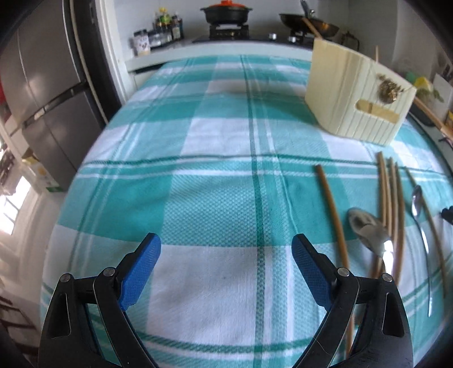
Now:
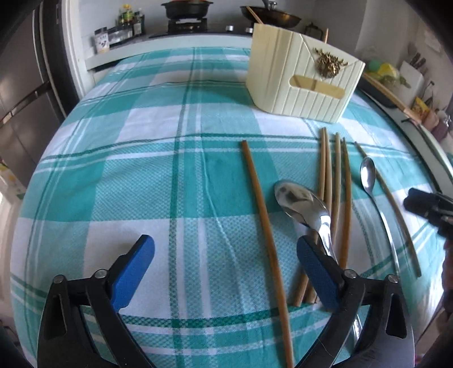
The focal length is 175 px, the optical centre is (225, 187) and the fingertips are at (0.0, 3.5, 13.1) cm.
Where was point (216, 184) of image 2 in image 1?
[299, 211]
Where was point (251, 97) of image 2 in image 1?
[314, 115]
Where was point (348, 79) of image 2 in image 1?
[403, 104]
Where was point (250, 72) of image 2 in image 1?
[311, 89]
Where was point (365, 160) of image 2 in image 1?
[416, 188]
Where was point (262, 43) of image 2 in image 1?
[328, 62]
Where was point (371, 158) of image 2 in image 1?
[419, 184]
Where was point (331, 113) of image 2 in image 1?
[386, 137]
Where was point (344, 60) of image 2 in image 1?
[401, 86]
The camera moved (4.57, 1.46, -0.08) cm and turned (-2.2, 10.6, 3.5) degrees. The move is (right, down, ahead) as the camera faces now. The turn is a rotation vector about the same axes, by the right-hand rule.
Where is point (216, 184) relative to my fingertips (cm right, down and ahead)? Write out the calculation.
Same point in image 1: (299, 211)
Lens distortion: too large to triangulate
Estimated depth: about 15.0 cm
Right of the camera = (x - centre x) * depth / focal length = (216 - 225) * 15.0 / 175 = -0.8 cm
Down from the camera = (y - centre y) * depth / focal length = (184 - 187) * 15.0 / 175 = -0.3 cm
From the fingertips = (right, down, depth) - fingertips = (-0.8, -0.3, 15.0) - (0.0, 3.5, 13.1) = (-0.8, -3.8, 1.9) cm
Between the fingers? no
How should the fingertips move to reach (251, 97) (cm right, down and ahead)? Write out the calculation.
Same point in image 1: (314, 115)
Lens distortion: too large to triangulate
Estimated depth: about 25.2 cm
Right of the camera: about 4.2 cm
Down from the camera: about -14.5 cm
From the fingertips = (right, down, depth) - fingertips = (4.2, -14.5, 25.2) - (0.0, 3.5, 13.1) = (4.2, -18.0, 12.1) cm
Between the fingers? no
